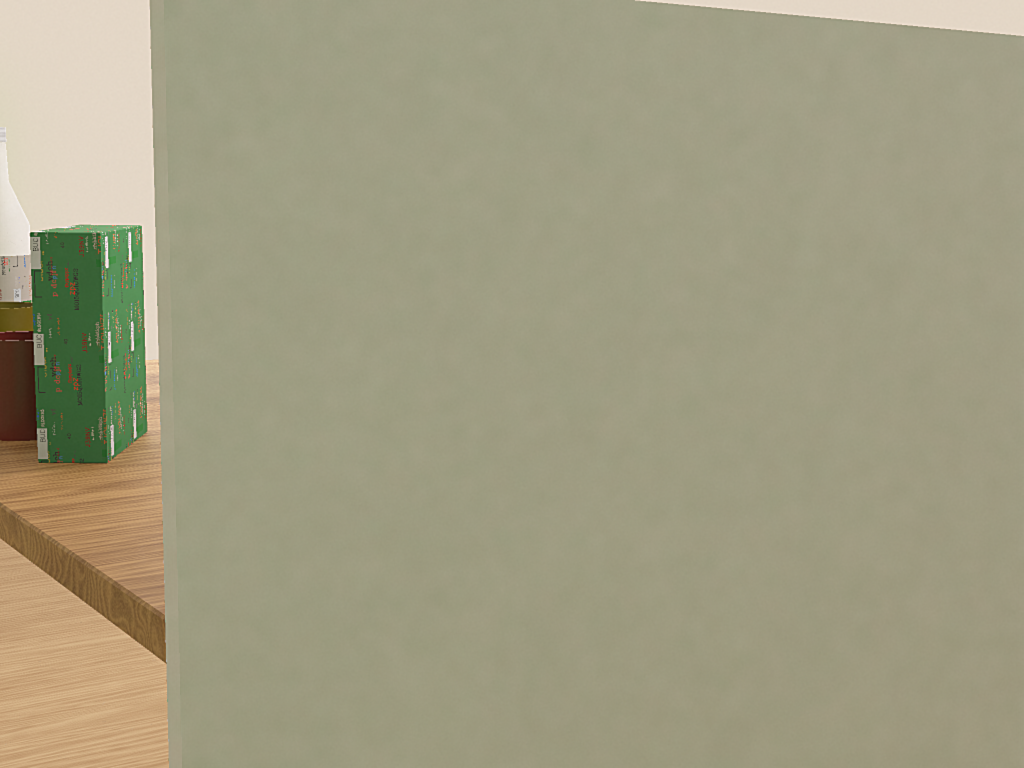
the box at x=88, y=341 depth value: 1.28 m.
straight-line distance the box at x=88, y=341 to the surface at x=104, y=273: 0.06 m.
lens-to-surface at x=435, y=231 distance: 0.88 m.
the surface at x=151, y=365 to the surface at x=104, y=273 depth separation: 0.63 m.
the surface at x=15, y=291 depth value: 1.75 m.
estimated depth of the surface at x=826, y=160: 1.06 m.
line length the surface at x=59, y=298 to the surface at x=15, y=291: 0.52 m.
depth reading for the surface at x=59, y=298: 1.27 m.
